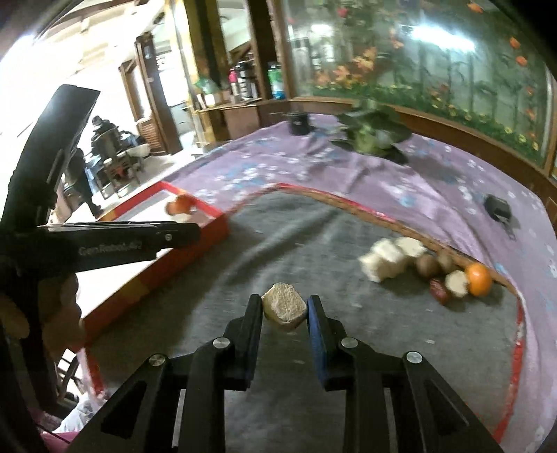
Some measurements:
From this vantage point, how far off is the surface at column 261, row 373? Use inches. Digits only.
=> 5.5
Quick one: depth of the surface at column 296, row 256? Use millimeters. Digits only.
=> 219
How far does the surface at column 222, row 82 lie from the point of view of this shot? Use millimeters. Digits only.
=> 1607
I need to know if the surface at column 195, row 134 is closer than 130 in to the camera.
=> Yes.
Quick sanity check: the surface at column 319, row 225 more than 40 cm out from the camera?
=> No.
